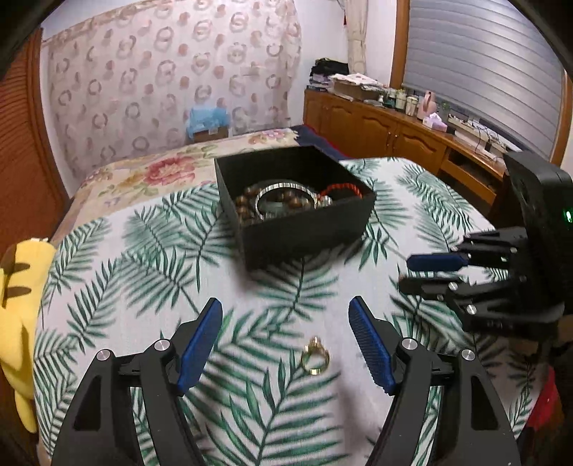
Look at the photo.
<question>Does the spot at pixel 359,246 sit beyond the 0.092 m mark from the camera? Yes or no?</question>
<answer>Yes.</answer>
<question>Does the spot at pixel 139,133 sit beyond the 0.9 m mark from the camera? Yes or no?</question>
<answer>Yes.</answer>
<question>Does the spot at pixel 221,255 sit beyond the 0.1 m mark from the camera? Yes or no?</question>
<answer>Yes.</answer>
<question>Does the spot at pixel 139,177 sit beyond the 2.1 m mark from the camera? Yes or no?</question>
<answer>No.</answer>
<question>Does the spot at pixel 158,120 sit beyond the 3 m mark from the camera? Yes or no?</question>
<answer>No.</answer>
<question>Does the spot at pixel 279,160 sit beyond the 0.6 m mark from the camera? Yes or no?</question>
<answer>No.</answer>
